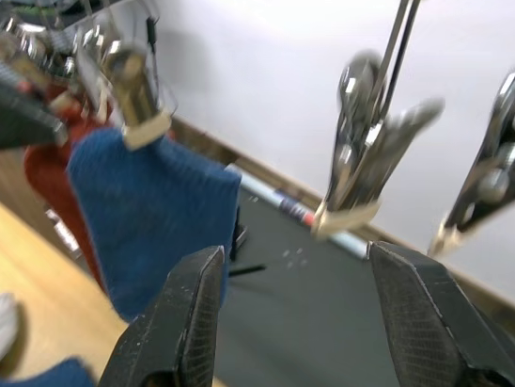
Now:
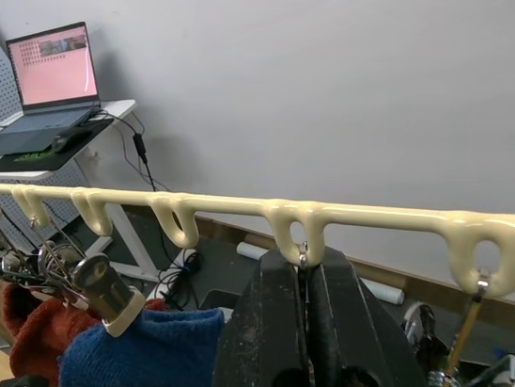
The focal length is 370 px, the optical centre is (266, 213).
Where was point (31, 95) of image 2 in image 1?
out of view
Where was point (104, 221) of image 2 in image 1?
moved
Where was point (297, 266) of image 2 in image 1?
moved
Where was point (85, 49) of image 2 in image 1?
out of view
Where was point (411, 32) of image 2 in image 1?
out of view
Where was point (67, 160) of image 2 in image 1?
[71, 24]
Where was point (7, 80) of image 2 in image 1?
out of view
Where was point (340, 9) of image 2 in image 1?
out of view
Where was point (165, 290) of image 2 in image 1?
hidden
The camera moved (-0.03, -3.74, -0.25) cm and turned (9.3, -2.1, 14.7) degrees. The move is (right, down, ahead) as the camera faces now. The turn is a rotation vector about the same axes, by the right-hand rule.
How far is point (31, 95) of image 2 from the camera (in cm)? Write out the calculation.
In image 1: out of view, so can't triangulate
Depth by eye ≈ 116.2 cm
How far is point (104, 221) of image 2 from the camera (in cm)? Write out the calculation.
In image 1: it moved, so can't triangulate
Depth by eye ≈ 12.2 cm
